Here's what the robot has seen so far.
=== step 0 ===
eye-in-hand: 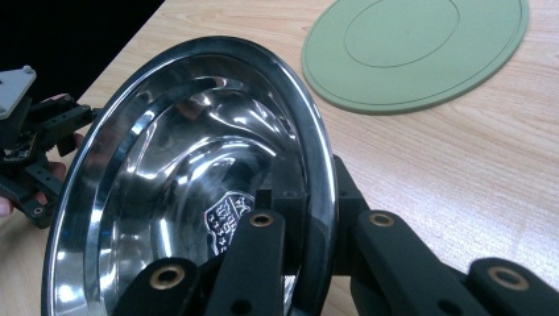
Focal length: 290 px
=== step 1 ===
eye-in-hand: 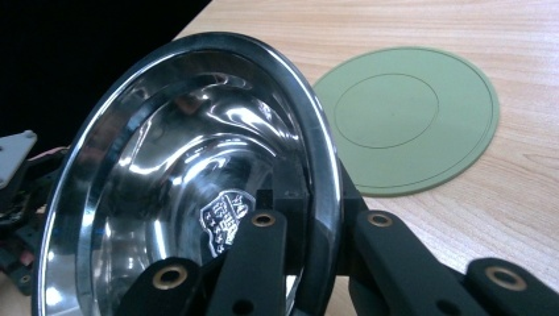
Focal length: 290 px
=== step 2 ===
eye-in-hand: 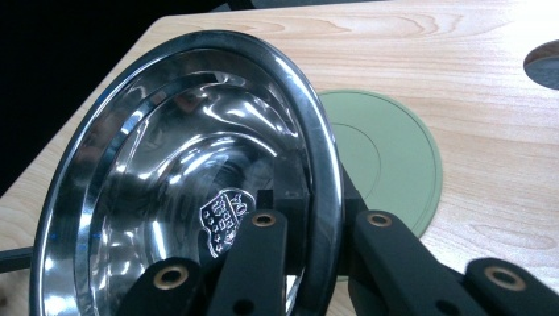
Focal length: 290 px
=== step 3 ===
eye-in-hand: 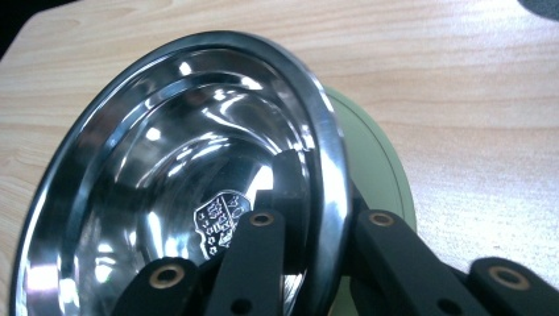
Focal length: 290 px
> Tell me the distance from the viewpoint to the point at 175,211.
137 mm
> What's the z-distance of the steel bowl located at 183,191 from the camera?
138 mm
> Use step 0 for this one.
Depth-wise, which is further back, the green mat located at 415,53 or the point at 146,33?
the point at 146,33
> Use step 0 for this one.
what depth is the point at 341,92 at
221 mm
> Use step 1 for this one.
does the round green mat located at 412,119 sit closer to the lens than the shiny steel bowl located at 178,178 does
no
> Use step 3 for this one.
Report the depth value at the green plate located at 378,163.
117 mm
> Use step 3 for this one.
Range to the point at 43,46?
330 mm
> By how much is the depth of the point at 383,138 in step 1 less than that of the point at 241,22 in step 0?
113 mm
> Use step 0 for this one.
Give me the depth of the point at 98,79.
444 mm
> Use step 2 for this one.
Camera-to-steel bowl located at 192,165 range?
147 mm
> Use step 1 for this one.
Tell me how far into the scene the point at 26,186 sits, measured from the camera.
262 mm
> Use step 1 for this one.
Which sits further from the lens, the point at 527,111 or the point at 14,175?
the point at 14,175
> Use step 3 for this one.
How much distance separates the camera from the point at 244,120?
125 mm
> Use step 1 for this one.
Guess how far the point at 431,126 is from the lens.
217 mm
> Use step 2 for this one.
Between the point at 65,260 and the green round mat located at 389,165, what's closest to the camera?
the point at 65,260
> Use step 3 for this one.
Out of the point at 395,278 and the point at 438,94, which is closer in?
the point at 395,278
